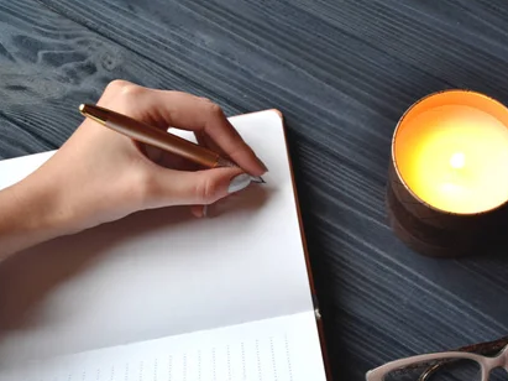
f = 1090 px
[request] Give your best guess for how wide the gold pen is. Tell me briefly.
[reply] The physical width of the gold pen comes out to 1.0 cm.
